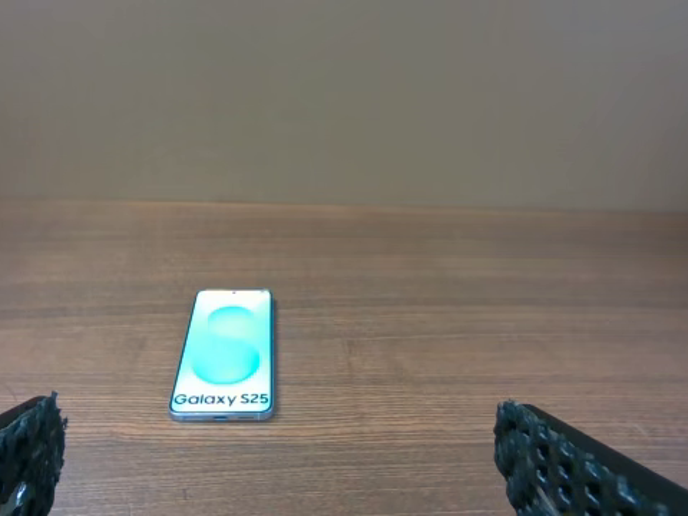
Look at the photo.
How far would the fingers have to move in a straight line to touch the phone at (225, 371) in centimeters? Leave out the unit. 24.9
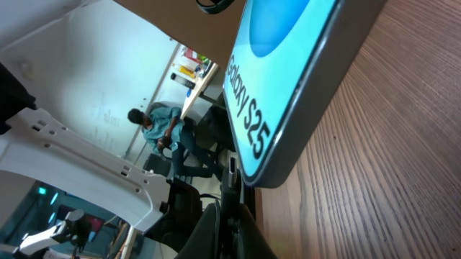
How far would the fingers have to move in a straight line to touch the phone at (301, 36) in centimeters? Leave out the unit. 7.4
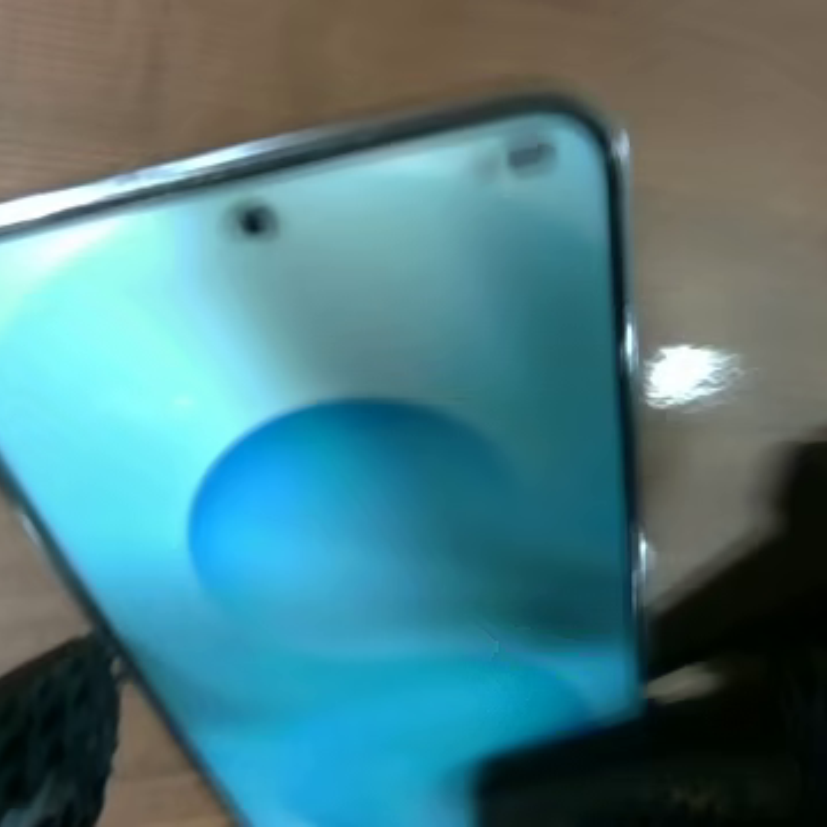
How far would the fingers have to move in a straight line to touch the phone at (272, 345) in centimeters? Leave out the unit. 4.9
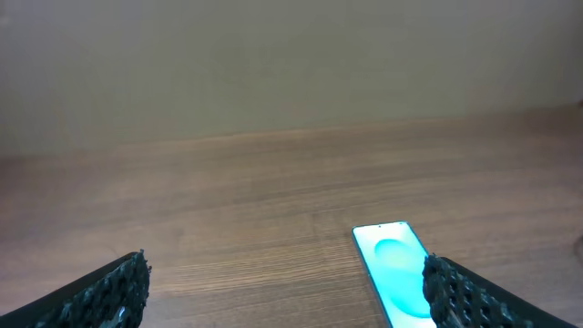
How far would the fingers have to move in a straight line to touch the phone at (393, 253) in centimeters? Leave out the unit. 24.8
